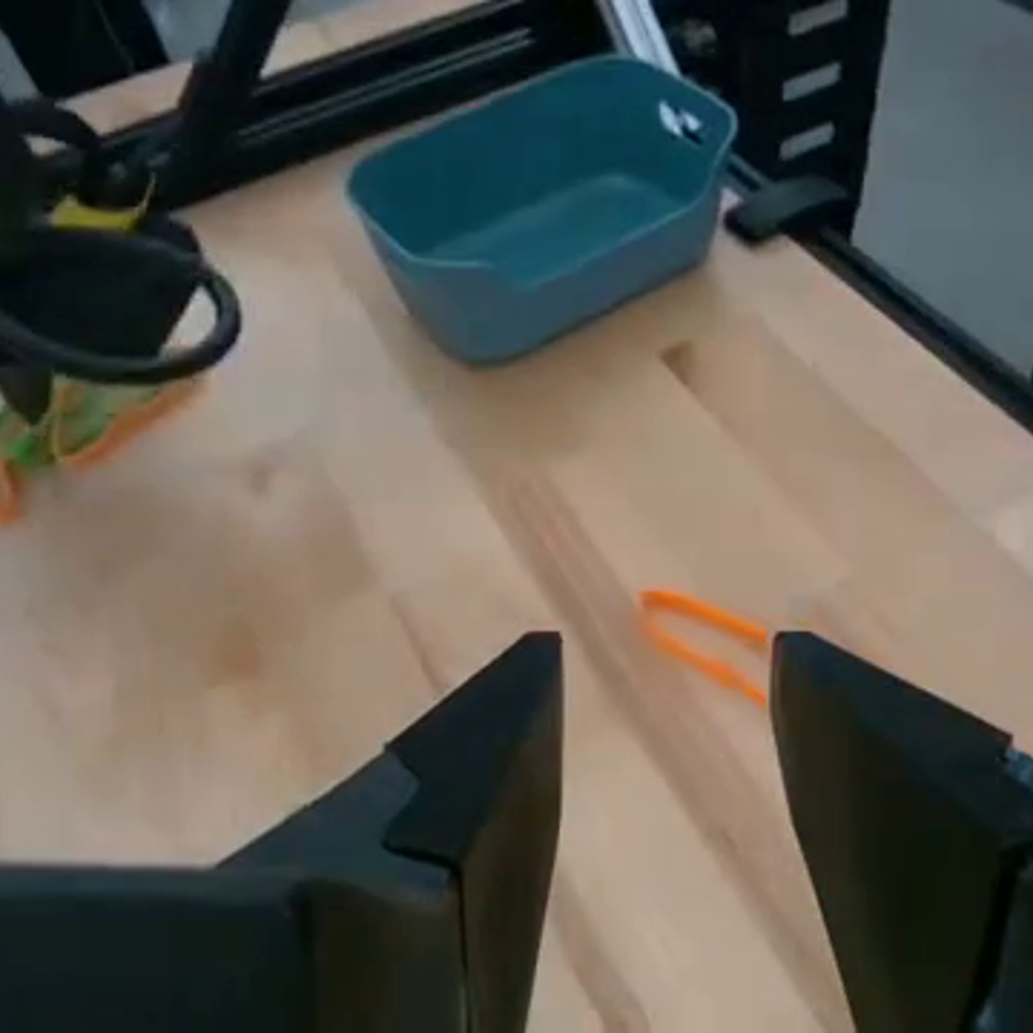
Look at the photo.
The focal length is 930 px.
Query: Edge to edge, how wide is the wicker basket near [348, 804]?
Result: I can't spot any wicker basket.
